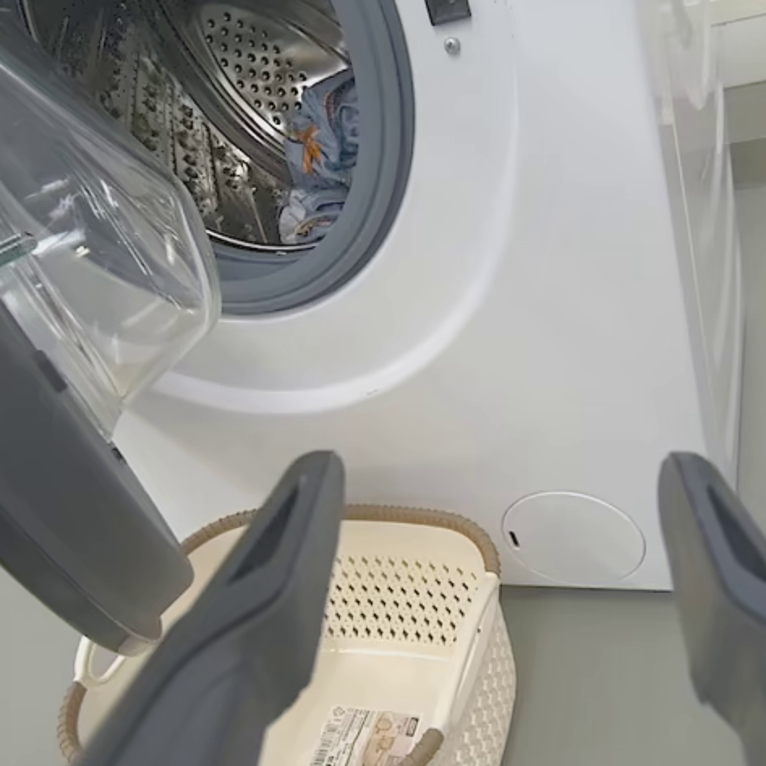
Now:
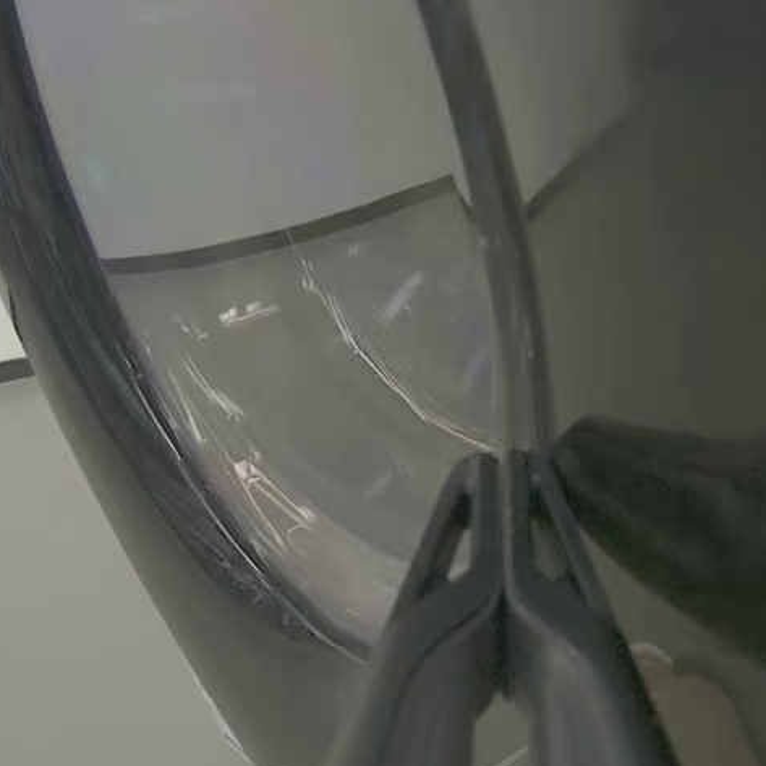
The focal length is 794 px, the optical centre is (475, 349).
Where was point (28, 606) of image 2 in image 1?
out of view
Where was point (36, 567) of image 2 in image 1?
out of view
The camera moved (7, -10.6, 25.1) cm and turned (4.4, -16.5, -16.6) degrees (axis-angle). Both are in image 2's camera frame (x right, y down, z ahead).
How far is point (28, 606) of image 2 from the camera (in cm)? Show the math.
Same point in image 1: out of view, so can't triangulate
Depth ≈ 83.0 cm
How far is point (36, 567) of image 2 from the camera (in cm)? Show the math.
Same point in image 1: out of view, so can't triangulate
Depth ≈ 88.9 cm
